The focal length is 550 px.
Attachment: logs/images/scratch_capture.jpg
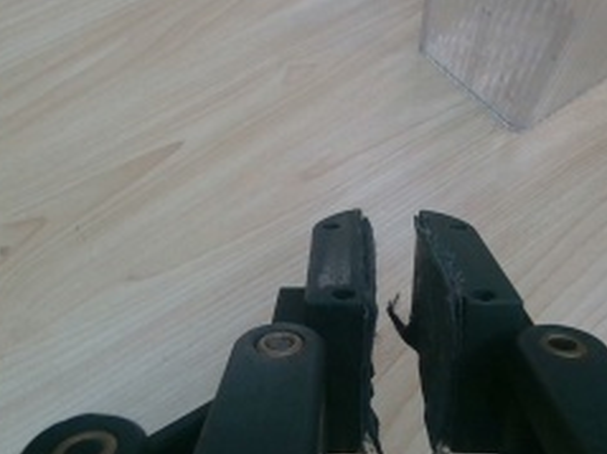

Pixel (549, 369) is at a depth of 2.6 in.
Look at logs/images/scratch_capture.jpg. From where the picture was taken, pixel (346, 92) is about 11.5 in away.
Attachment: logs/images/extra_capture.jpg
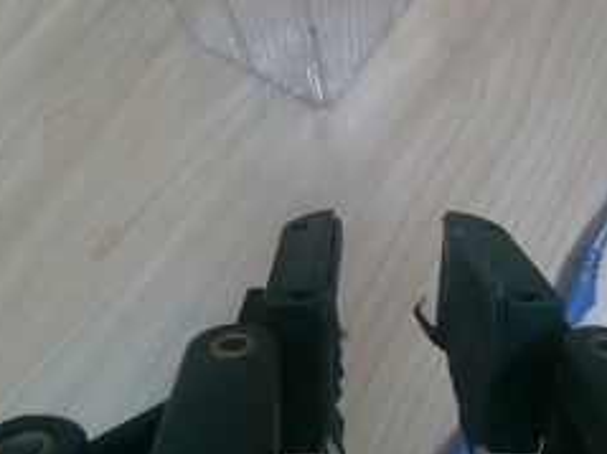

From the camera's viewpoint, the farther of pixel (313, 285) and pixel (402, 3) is pixel (402, 3).
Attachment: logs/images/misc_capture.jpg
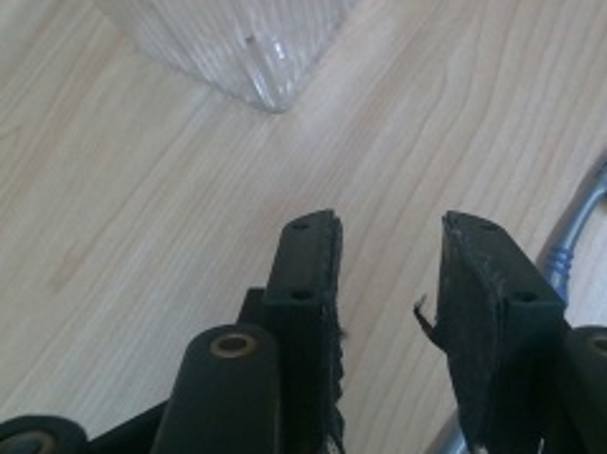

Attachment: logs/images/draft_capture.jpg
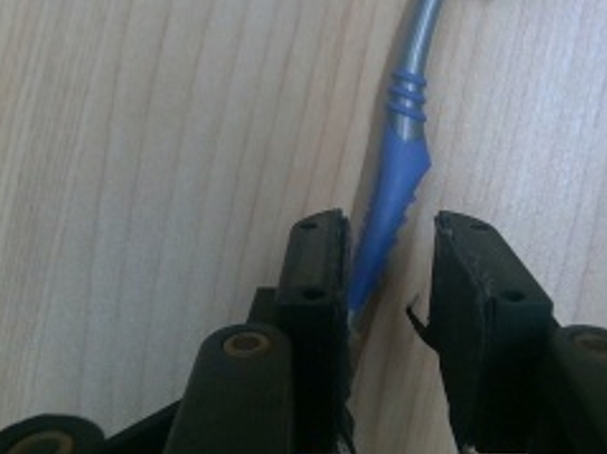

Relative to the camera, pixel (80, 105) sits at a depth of 5.2 in.
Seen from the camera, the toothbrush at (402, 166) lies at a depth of 4.4 in.
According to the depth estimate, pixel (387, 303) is 4.9 in from the camera.
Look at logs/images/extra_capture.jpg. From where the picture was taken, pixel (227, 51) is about 9.5 in away.
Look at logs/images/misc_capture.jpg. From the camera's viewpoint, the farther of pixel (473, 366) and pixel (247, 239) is pixel (247, 239).
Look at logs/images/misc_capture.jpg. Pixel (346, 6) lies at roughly 8.9 in from the camera.
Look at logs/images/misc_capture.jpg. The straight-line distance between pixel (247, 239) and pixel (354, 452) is 3.4 in.
